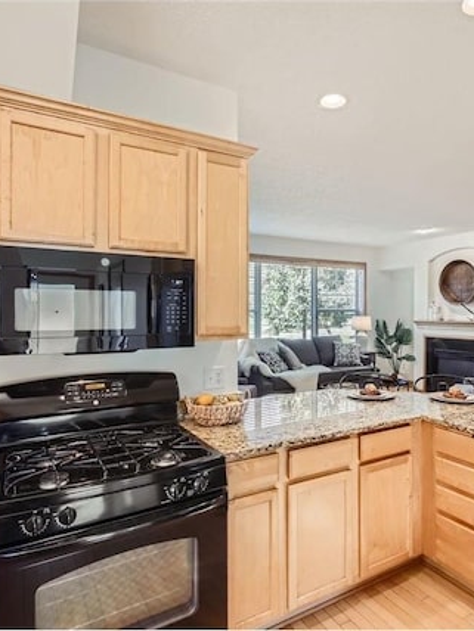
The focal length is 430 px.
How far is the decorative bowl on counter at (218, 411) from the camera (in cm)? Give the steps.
Endpoints: (184, 410), (245, 408)
Physical span ≈ 29.9 cm
Span in the image = √((245 − 184)² + (410 − 408)²) = 61 px
Depth = focal length × physical span ÷ span in the image = 430 × 29.9 ÷ 61 = 210.8 cm
